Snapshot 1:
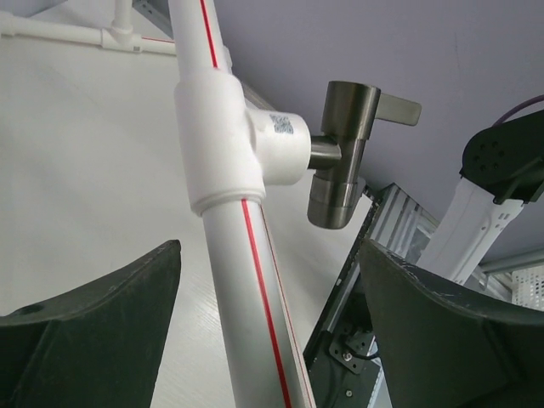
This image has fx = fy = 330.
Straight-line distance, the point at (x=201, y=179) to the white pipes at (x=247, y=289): 5 cm.
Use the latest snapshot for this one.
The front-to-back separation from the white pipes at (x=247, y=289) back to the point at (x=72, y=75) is 44 cm.
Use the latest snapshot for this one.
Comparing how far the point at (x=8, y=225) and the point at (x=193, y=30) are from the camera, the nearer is the point at (x=193, y=30).
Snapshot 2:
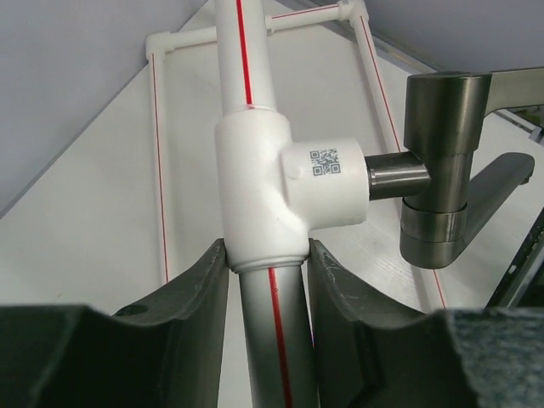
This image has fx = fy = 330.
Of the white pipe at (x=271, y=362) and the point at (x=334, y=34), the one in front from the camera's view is the white pipe at (x=271, y=362).
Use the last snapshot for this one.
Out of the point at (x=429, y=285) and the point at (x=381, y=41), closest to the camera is the point at (x=429, y=285).
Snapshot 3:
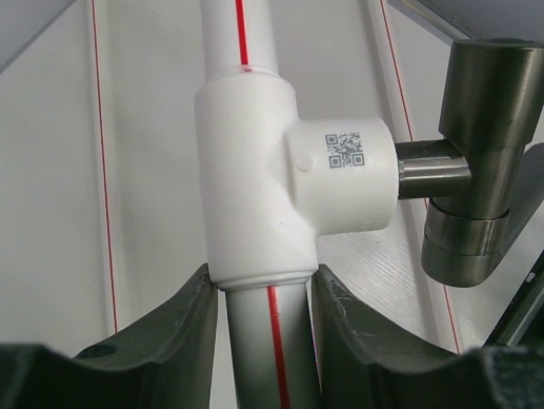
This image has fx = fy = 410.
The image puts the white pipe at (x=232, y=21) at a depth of 14 cm.
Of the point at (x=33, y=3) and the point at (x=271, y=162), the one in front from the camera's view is the point at (x=271, y=162).
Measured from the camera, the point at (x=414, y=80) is 56 cm away.
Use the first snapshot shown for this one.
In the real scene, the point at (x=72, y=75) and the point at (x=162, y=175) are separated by 24 cm, point to point.
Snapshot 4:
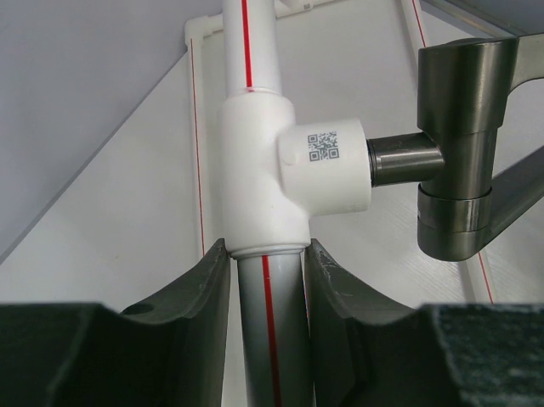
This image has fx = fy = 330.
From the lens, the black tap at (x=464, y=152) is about 15 cm away.
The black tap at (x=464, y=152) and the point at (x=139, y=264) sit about 52 cm from each other.
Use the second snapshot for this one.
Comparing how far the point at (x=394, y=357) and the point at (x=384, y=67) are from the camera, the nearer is the point at (x=394, y=357).
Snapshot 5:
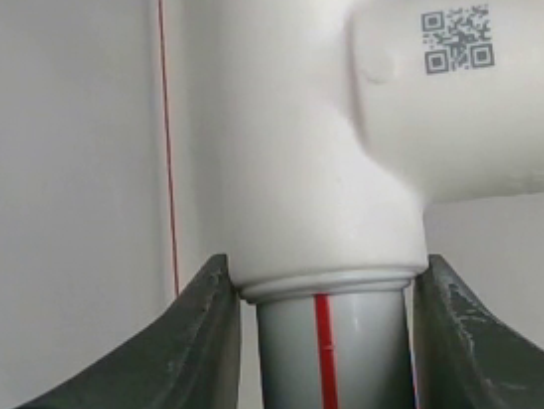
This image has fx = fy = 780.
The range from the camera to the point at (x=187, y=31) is 57 cm.
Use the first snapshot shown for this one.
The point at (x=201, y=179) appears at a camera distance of 14 cm.
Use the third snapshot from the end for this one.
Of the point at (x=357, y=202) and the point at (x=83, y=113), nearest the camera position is the point at (x=357, y=202).
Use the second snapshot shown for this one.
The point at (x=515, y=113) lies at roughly 57 cm from the camera.
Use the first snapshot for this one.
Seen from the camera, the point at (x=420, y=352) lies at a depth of 9 cm.
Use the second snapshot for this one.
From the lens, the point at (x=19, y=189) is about 57 cm away.
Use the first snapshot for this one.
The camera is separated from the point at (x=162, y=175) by 55 cm.
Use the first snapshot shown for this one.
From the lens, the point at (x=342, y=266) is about 63 cm away.
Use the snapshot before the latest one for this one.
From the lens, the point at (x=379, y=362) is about 5 cm away.
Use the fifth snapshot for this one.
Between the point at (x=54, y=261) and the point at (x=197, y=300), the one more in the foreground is the point at (x=197, y=300).
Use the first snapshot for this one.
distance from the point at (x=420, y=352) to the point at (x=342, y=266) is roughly 55 cm
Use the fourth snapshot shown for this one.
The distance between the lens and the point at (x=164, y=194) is 57 cm.
